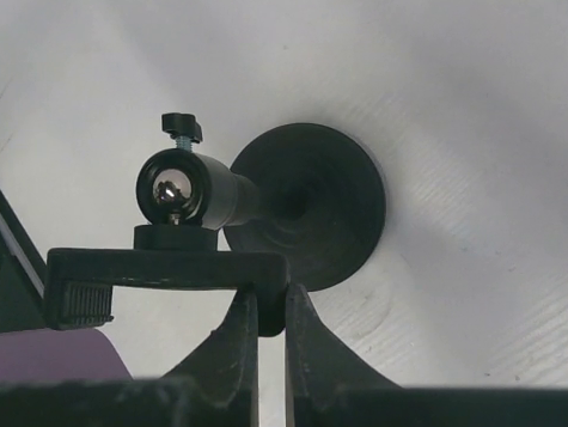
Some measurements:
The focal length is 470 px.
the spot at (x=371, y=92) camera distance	12.4 in
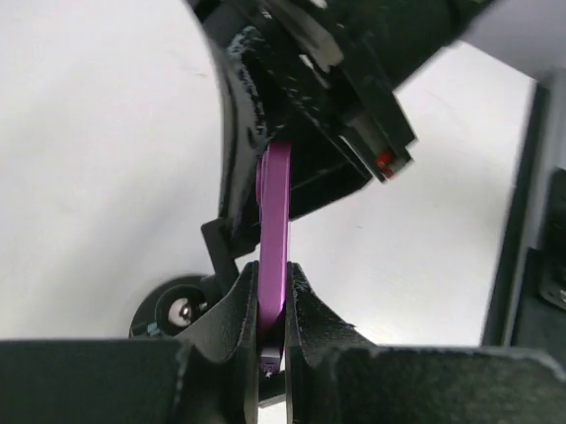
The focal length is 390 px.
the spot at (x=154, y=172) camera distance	15.6 in
